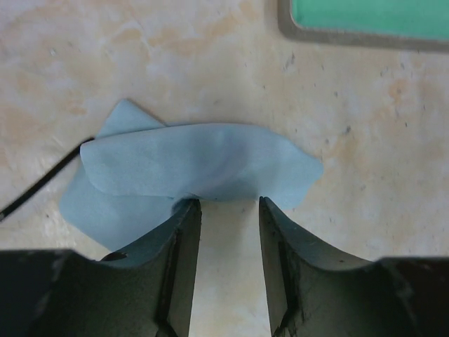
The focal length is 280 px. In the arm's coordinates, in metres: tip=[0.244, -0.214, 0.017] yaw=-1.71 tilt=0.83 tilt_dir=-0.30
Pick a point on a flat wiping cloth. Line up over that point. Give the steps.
Flat wiping cloth: at (197, 165)
Going straight down, the gripper lands at: (228, 202)
Gap right in the image ≈ -0.017 m
Gap up in the image ≈ 0.022 m
Image right, in the arm's axes = (cos(yaw), sin(yaw)) = (cos(-1.71), sin(-1.71)) = (-0.139, -0.990)
Image up, in the arm's axes = (-sin(yaw), cos(yaw)) = (0.990, -0.139)
Move = gap right · image right + gap up · image up = -0.017 · (-0.139, -0.990) + 0.022 · (0.990, -0.139) = (0.024, 0.014) m
New position = tip + move = (0.244, -0.214) + (0.024, 0.014) = (0.268, -0.200) m
Distance to move = √(0.024² + 0.014²) = 0.028 m
Lined up already (within 0.02 m)? 0.028 ≥ 0.02, so no
